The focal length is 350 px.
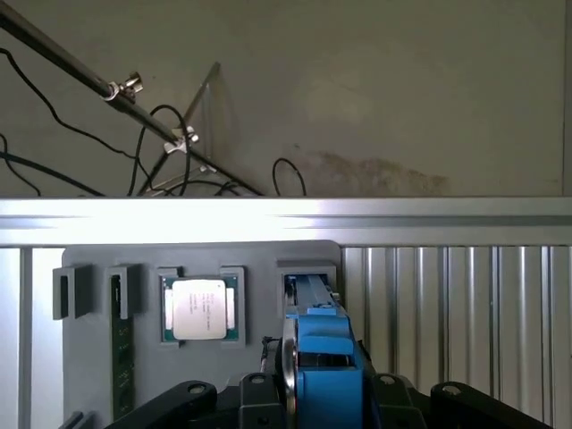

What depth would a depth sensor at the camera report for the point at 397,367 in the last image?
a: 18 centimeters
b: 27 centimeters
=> b
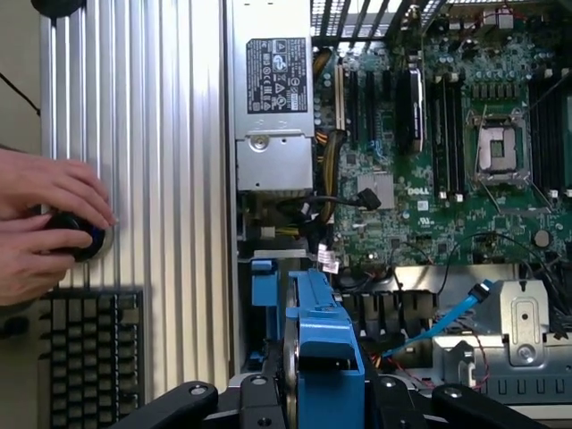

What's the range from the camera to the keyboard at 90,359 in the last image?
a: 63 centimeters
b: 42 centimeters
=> b
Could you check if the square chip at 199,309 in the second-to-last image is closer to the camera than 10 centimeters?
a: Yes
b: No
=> b
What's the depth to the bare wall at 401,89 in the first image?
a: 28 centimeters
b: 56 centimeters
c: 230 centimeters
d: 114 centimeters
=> d
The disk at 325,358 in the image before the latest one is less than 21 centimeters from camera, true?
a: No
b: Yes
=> b
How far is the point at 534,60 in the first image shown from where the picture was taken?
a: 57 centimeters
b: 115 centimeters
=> b
